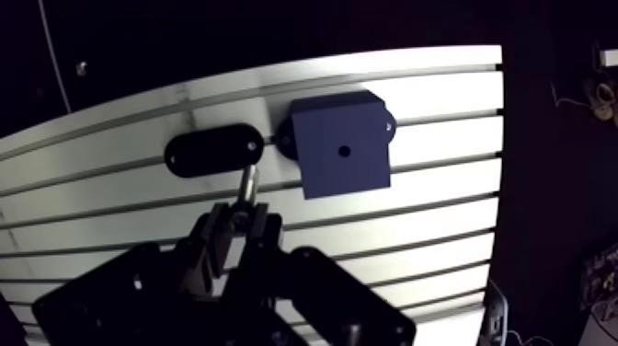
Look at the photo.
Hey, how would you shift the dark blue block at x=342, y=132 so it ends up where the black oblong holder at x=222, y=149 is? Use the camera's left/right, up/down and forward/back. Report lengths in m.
left: 0.111 m, then down: 0.007 m, then forward: 0.063 m
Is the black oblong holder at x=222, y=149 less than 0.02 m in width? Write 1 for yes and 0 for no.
0
